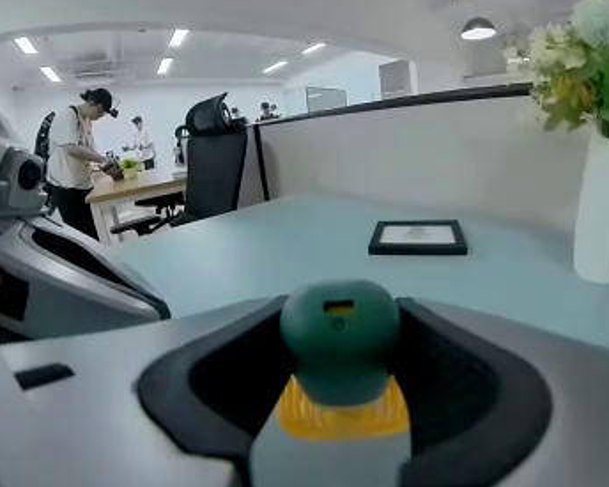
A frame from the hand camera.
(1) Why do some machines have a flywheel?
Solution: A flywheel stores rotational energy and helps keep a machine's speed steady.
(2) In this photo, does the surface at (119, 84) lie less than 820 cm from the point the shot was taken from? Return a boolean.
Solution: True
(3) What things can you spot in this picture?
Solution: Gripper, green-topped object, frame, flowers, vase, chair, desks, people
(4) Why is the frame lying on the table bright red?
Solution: It isn't red; it's black.
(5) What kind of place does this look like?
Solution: It looks like a bright, white-walled office or workspace with desks and ceiling lights.
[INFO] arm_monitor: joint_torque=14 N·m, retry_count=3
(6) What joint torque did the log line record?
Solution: 14 N·m
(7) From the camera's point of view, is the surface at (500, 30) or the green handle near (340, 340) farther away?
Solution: I think the surface at (500, 30).
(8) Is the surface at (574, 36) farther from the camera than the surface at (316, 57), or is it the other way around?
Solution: That would be the surface at (316, 57).
